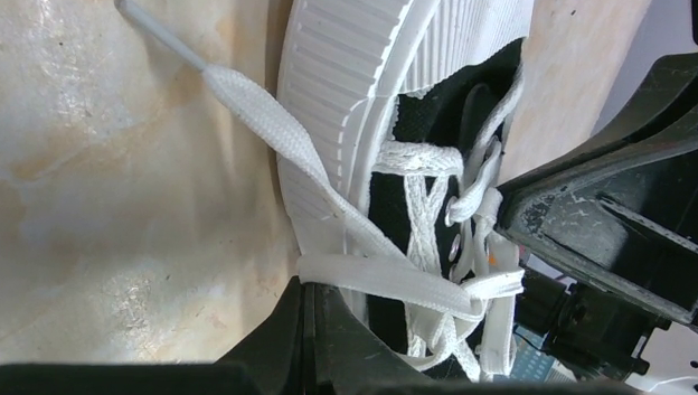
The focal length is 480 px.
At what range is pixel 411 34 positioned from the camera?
10.5 centimetres

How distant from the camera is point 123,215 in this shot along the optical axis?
0.107 m

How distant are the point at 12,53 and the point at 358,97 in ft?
0.218

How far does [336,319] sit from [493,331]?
0.095m

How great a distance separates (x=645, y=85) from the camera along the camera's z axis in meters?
0.207

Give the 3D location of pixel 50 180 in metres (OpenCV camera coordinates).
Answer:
(-0.058, -0.003, 0.090)

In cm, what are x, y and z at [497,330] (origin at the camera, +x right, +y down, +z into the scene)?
(5.4, 4.9, 17.8)

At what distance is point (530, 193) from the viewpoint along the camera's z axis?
0.154 m

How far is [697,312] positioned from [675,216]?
34mm

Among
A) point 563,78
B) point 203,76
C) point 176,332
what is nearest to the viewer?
point 203,76

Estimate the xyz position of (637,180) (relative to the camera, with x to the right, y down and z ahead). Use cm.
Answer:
(9.7, -0.5, 17.0)

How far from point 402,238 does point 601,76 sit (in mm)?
499

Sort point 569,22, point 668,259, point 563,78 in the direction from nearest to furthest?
1. point 668,259
2. point 569,22
3. point 563,78

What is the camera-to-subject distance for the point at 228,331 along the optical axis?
164 mm

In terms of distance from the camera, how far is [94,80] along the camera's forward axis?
0.293ft

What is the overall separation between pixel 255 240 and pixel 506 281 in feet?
0.273

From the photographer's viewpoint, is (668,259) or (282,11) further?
(668,259)

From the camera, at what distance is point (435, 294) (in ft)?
0.449

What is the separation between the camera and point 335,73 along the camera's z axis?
0.110 metres

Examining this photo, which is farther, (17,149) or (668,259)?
(668,259)

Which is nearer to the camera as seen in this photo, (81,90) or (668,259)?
(81,90)

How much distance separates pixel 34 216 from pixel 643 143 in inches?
7.16

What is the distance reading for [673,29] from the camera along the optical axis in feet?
1.948
